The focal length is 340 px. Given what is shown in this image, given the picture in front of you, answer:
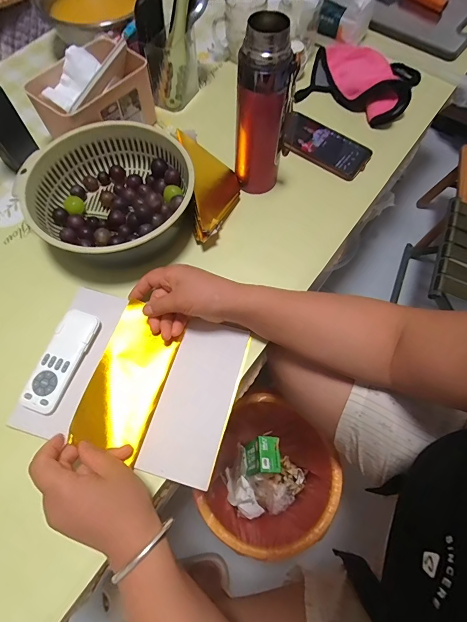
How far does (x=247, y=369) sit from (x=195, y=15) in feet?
1.927

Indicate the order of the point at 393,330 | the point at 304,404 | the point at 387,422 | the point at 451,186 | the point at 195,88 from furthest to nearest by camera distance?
the point at 451,186
the point at 195,88
the point at 304,404
the point at 387,422
the point at 393,330

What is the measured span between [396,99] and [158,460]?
0.647 metres

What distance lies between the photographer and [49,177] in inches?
19.12

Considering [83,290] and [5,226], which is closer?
[83,290]

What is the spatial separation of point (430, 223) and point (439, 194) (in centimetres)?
10.0

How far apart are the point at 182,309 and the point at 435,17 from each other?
855mm

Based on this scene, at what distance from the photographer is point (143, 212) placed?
474mm

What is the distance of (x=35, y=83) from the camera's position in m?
0.500

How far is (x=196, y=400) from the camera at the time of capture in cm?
40.9

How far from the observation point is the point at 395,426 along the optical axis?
0.425 m

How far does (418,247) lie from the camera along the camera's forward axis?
1.036m

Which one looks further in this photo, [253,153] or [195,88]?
[195,88]

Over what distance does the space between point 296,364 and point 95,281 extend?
0.992ft

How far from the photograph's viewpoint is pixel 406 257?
1.079m

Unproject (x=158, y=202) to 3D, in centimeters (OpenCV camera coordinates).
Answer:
(-10.8, -15.5, 48.0)

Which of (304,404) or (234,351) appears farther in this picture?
(304,404)

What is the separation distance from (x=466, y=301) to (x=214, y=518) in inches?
26.10

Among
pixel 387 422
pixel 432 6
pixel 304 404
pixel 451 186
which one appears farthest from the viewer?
pixel 451 186

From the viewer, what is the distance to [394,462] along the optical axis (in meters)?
0.448

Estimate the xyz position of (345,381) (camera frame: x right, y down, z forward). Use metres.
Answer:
(0.142, 0.090, 0.428)

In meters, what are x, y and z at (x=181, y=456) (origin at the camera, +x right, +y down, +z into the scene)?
(-0.059, 0.166, 0.382)

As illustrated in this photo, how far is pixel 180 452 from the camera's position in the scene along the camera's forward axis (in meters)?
0.383
